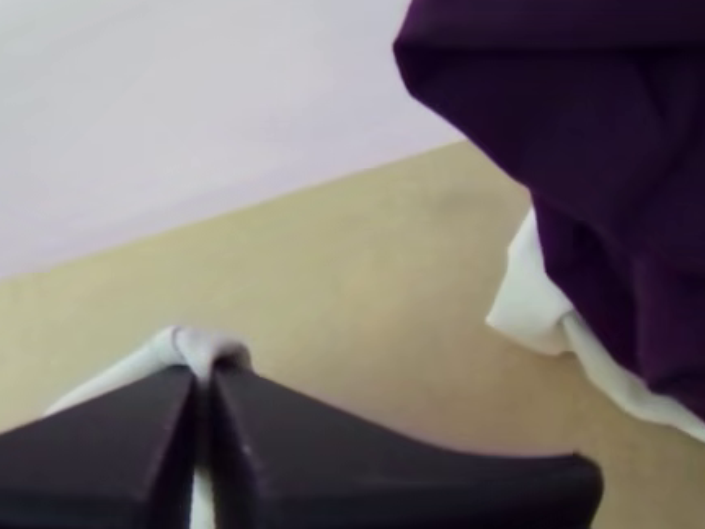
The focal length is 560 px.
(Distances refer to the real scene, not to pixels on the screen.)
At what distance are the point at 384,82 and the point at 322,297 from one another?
169 millimetres

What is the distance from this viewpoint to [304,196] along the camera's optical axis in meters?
0.28

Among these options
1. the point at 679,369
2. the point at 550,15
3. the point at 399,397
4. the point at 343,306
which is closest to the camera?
the point at 550,15

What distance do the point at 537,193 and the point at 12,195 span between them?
402 millimetres

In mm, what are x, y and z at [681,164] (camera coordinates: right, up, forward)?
(59, 16, 86)

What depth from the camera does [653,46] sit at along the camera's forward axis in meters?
0.07

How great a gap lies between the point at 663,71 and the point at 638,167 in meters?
0.02

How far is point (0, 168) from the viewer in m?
0.35

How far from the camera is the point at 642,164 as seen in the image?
88 mm

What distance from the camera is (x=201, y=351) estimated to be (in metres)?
0.10

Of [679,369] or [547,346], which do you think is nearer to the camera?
[679,369]

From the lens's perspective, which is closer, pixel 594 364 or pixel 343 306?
pixel 594 364

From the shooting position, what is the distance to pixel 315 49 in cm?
32.5

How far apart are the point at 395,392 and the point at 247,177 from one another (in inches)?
9.13

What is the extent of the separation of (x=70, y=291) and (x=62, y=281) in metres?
0.01

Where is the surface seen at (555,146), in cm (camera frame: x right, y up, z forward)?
(3.7, 2.0, 9.3)

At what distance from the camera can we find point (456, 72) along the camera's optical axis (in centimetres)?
8.9

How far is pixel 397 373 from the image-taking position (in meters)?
0.21

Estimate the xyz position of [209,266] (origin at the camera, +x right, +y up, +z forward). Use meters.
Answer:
(-0.070, -0.001, 0.271)

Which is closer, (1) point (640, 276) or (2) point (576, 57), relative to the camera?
(2) point (576, 57)

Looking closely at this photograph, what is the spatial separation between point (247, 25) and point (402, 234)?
0.16 m

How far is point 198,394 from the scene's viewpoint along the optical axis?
0.09 meters

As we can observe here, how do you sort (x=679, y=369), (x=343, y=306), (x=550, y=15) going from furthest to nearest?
(x=343, y=306), (x=679, y=369), (x=550, y=15)
